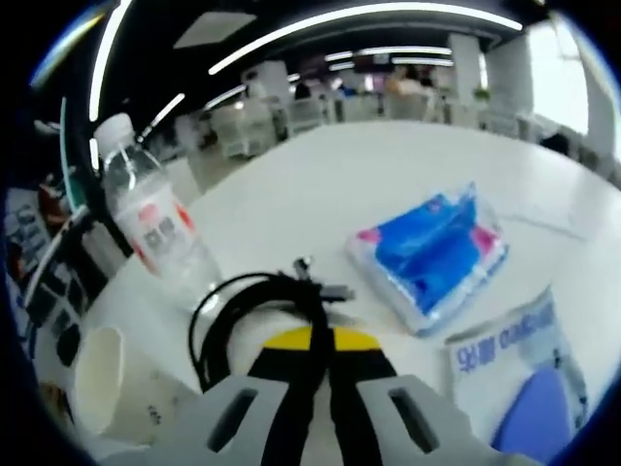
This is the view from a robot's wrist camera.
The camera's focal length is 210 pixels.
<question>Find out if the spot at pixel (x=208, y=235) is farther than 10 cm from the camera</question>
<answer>Yes</answer>
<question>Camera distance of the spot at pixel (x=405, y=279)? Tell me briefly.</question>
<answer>Estimated at 12.2 cm.</answer>
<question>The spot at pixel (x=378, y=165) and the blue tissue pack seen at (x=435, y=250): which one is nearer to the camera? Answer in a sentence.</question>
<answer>I'd say the blue tissue pack seen at (x=435, y=250).</answer>
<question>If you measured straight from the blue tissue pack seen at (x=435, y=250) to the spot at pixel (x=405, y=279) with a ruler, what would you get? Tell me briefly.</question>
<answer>roughly 3.7 cm</answer>
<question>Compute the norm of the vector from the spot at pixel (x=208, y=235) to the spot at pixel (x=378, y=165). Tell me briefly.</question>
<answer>Best guess: 29.7 cm.</answer>
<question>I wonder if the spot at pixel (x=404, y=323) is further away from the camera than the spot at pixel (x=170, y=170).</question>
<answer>No</answer>
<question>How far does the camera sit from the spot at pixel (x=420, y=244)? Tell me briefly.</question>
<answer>Maybe 13.3 cm.</answer>
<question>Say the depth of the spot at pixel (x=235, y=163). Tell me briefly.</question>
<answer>Looks like 285.7 cm.</answer>
